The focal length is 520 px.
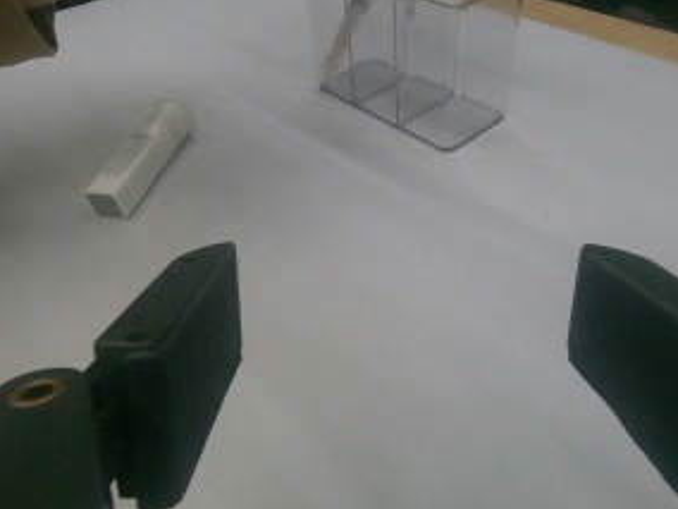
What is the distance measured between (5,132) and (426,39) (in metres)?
0.297

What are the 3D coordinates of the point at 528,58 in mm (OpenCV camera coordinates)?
(145, -149, 389)

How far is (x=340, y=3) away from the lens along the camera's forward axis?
0.309 m

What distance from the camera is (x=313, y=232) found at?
0.270m

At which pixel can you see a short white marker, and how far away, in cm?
[139,158], 29.4 cm

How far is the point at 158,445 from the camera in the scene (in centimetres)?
6.8

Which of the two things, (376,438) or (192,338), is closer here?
(192,338)

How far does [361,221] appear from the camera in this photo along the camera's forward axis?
0.274 metres

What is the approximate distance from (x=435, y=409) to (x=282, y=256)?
107 millimetres

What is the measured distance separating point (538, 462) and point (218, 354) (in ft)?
0.459

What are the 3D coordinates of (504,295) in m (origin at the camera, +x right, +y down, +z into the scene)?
(0.074, 0.018, 0.232)

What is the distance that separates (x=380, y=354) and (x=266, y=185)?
0.436ft

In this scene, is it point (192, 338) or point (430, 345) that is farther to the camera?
point (430, 345)

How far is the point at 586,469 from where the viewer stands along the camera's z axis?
0.176m

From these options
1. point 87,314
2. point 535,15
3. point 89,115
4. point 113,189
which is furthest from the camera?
point 535,15

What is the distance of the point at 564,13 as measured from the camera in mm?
483

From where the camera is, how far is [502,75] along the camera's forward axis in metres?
0.303

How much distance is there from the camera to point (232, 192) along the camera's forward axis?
0.985 feet

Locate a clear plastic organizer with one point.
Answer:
(426,53)
